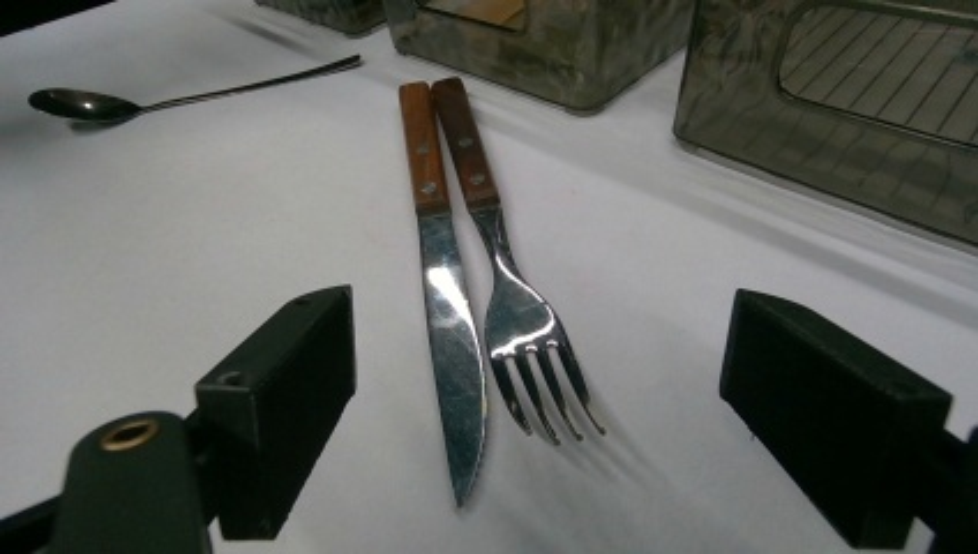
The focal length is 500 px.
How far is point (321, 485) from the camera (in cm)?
12.9
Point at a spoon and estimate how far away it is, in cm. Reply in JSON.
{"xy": [65, 102], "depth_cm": 28.0}
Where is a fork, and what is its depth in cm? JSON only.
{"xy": [524, 333], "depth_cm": 15.2}
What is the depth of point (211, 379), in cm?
6.3
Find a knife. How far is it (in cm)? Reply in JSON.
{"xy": [457, 352], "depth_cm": 15.0}
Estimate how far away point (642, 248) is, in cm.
17.1
